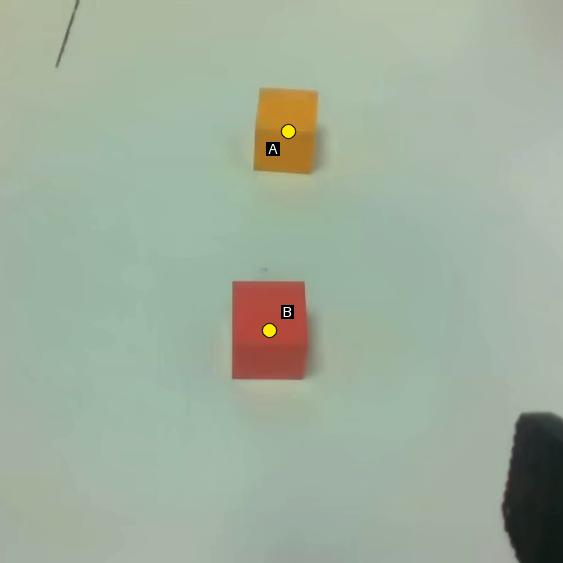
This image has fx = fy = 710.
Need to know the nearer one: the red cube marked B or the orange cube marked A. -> the red cube
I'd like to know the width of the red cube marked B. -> about 40 millimeters
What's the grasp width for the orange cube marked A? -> about 40 millimeters
